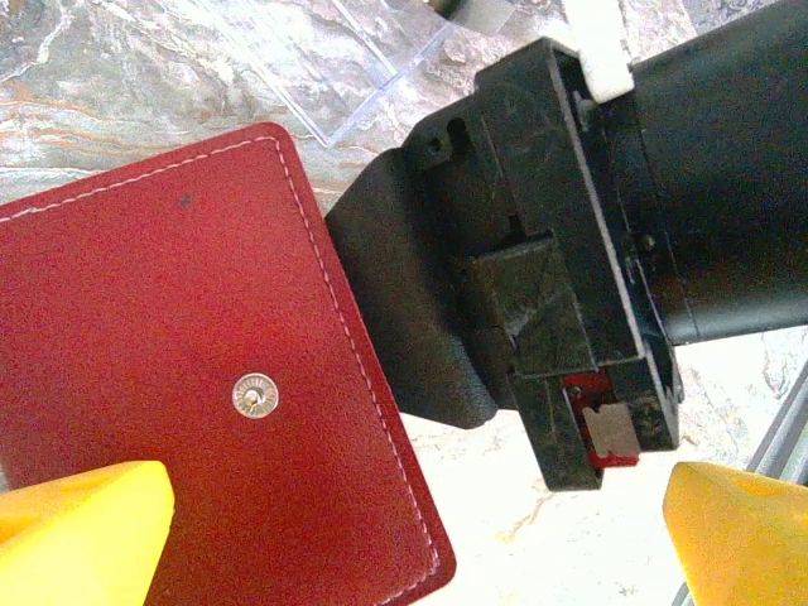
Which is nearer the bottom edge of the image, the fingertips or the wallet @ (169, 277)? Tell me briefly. The fingertips are nearer the bottom of the image than the wallet @ (169, 277).
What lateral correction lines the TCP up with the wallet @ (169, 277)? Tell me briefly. Estimate: 2.0 in to the left.
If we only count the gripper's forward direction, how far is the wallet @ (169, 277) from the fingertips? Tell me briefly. 0.9 in in the pointing direction.
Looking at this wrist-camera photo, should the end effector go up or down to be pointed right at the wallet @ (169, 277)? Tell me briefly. It has to go up to point at the wallet @ (169, 277).
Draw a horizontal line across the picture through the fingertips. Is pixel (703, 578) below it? Yes.
